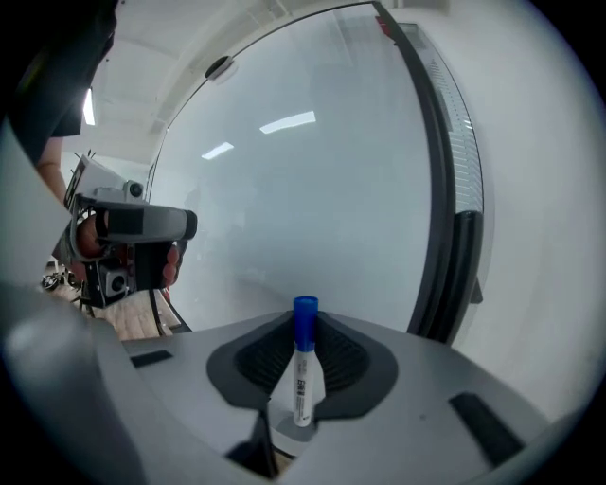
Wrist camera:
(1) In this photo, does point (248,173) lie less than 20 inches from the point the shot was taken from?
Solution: Yes
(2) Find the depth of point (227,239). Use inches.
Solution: 7.9 inches
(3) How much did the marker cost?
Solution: Can't tell from the photo.
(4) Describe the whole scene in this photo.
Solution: A gripper at the bottom of the view holds a white marker with a blue cap in front of a large, blank whiteboard with a dark frame. On the left, a hand holds another grey and black device fitted with small cameras. A plain white wall is on the right.
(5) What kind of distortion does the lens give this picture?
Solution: Fisheye distortion, with curved lines and dark corners.
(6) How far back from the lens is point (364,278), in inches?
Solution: 4.8 inches
